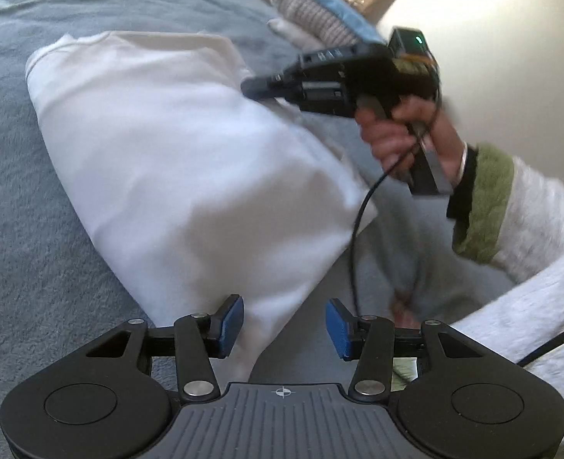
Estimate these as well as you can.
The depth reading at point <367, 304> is 27.3 cm.
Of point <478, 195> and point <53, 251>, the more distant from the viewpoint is point <478, 195>.
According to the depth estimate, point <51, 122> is 14.6 cm from the camera.
